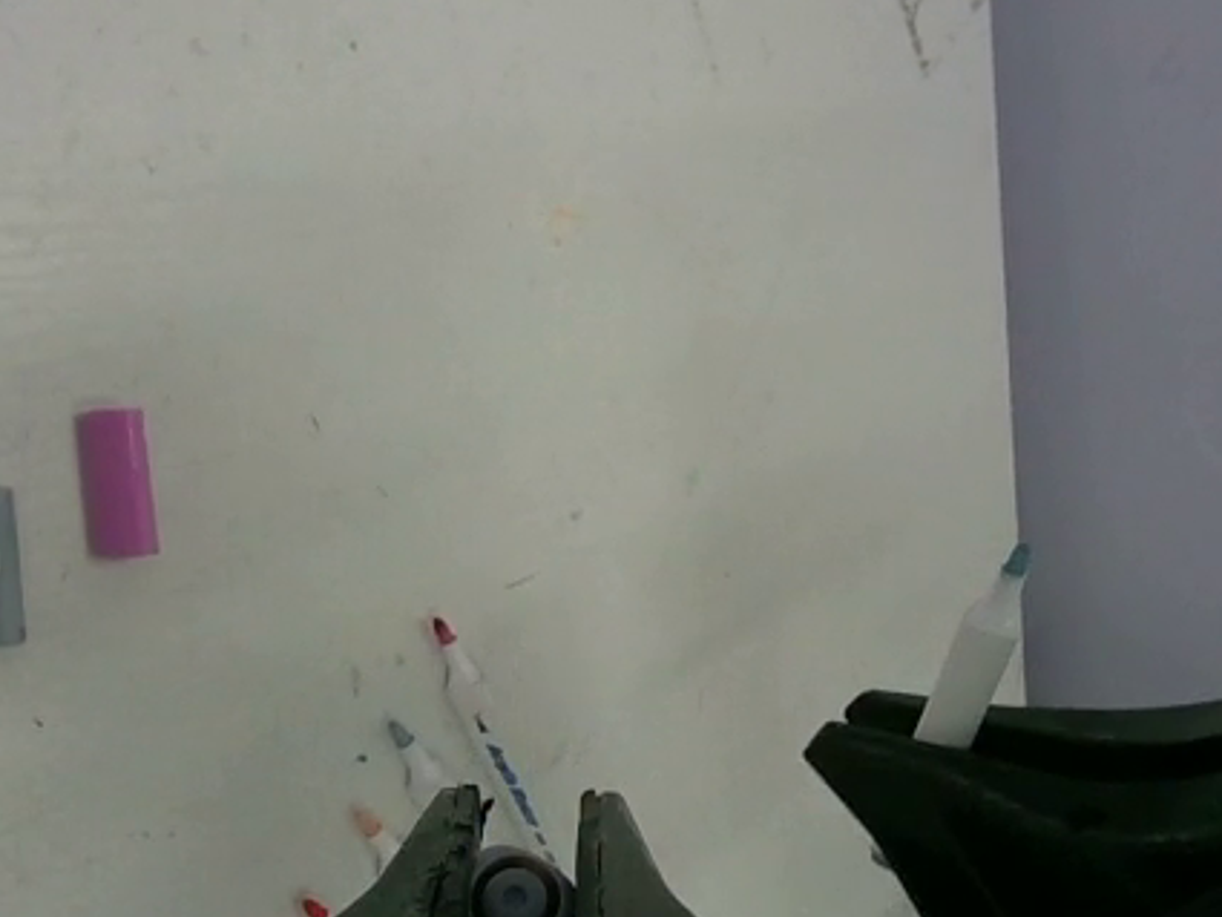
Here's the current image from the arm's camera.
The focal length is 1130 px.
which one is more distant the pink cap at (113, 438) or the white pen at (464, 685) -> the white pen
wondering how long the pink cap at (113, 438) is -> 3.1 centimeters
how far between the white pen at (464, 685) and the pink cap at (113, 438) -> 11.6 centimeters
